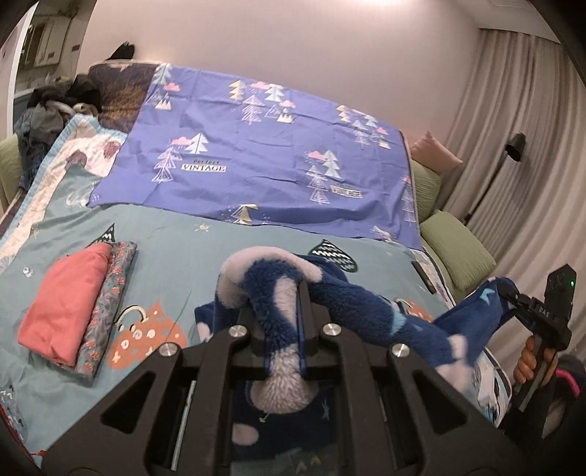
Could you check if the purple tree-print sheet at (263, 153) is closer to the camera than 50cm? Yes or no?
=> no
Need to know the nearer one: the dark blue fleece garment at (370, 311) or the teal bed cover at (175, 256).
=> Should be the dark blue fleece garment.
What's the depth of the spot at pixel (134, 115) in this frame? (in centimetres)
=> 71cm, roughly.
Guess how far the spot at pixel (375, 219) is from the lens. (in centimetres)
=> 92cm.
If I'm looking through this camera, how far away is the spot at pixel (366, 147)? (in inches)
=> I'd say 41in.
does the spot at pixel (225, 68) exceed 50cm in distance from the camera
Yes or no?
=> yes
